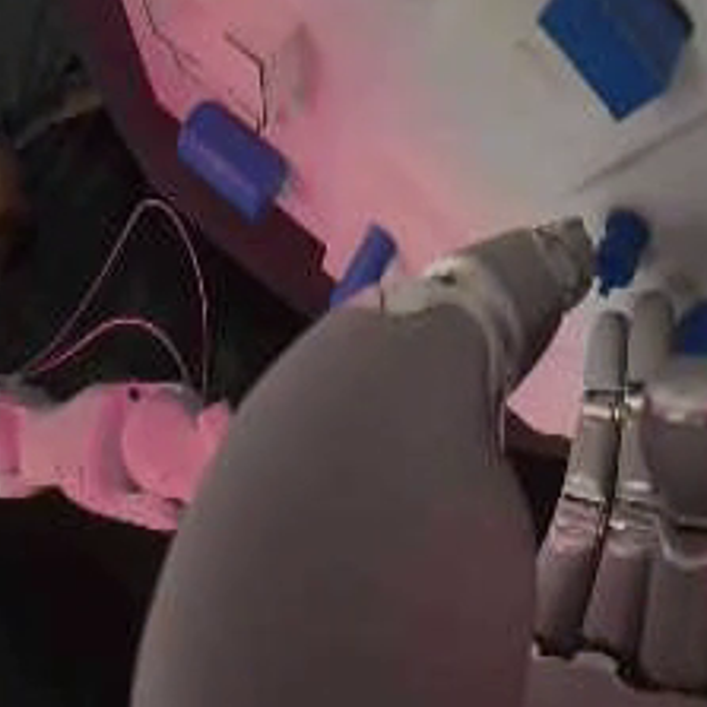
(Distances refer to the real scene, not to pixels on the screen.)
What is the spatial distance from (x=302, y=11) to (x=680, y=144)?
121 mm

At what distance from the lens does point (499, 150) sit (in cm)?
12.2

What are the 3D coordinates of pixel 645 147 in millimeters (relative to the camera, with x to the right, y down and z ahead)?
(65, -41, 80)

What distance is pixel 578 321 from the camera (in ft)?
0.55

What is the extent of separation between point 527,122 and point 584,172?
0.064 ft

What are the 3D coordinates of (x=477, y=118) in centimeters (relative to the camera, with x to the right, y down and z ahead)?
(3.4, -5.7, 11.8)

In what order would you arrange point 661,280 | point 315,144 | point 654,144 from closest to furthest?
point 654,144 < point 661,280 < point 315,144

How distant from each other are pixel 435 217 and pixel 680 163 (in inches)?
4.20

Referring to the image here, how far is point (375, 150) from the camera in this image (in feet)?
0.56

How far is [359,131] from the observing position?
0.547 ft

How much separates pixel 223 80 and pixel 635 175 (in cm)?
16.2

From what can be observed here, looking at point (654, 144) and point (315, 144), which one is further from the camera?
point (315, 144)

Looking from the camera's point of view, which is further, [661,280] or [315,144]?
[315,144]

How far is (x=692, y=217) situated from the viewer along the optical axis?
0.288 ft

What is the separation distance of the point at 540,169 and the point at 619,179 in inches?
0.95

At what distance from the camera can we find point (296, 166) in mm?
233

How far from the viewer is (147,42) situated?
0.24 m

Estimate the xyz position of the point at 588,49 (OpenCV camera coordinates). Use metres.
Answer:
(0.035, -0.042, 0.057)

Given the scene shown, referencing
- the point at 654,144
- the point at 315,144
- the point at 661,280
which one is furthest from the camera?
the point at 315,144

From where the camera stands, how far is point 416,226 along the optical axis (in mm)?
194

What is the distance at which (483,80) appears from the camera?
0.342ft

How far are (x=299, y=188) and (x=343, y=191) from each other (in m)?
0.05

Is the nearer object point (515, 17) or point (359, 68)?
point (515, 17)
